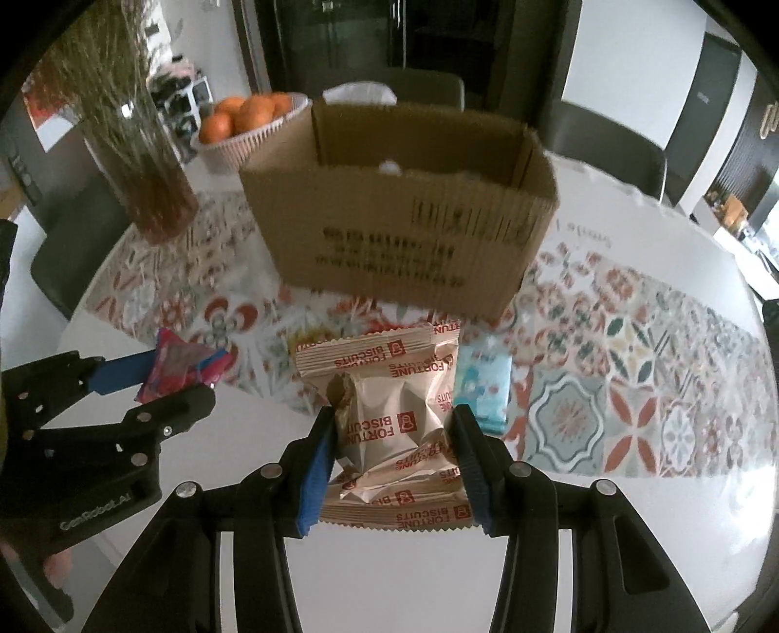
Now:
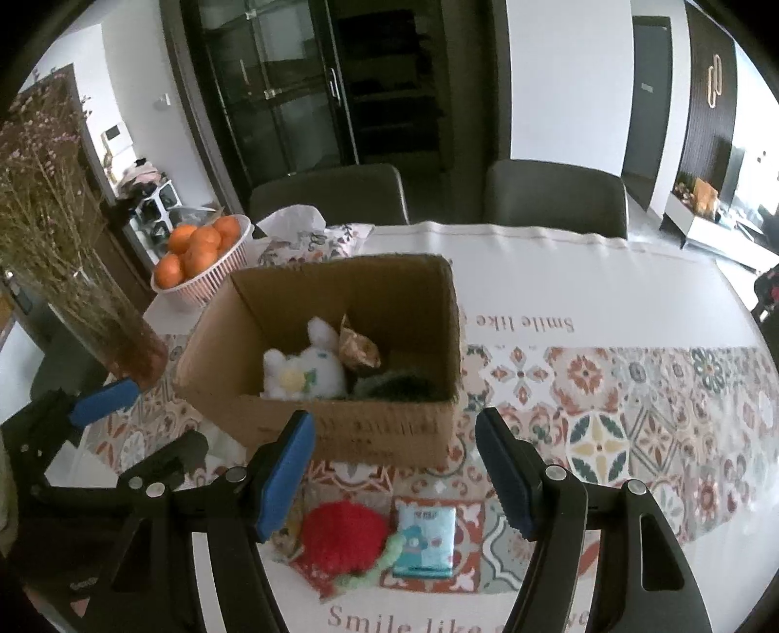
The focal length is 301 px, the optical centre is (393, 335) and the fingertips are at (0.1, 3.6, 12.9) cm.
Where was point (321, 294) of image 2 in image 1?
[401, 136]
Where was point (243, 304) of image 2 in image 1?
[314, 137]
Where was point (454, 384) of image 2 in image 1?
[554, 192]
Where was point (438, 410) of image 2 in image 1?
[543, 206]
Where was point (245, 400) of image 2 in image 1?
[328, 172]
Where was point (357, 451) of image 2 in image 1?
[424, 276]
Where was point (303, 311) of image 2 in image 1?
[375, 152]
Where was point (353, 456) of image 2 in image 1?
[405, 294]
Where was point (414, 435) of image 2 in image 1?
[504, 244]
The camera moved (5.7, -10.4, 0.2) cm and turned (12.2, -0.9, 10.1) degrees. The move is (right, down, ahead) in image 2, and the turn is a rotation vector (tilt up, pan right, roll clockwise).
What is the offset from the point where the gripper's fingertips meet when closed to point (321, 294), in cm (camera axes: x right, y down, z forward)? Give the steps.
In image 1: (401, 136)
Lens distortion: too large to triangulate
Estimated depth ≈ 30.1 cm
Right of the camera ≈ -7.4 cm
Down from the camera ≈ -4.2 cm
Offset = (right, down, depth) - fingertips = (-7.4, -4.2, 30.1) - (0.1, 3.6, 12.9) = (-7.5, -7.8, 17.2) cm
If I closed now, would that point be between the fingertips? no
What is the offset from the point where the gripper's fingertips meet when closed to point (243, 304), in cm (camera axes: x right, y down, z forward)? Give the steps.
In image 1: (314, 137)
Lens distortion: too large to triangulate
Estimated depth ≈ 31.8 cm
Right of the camera ≈ -17.5 cm
Down from the camera ≈ -3.6 cm
Offset = (right, down, depth) - fingertips = (-17.5, -3.6, 31.8) - (0.1, 3.6, 12.9) = (-17.6, -7.2, 18.9) cm
If I closed now, would that point be between the fingertips? no
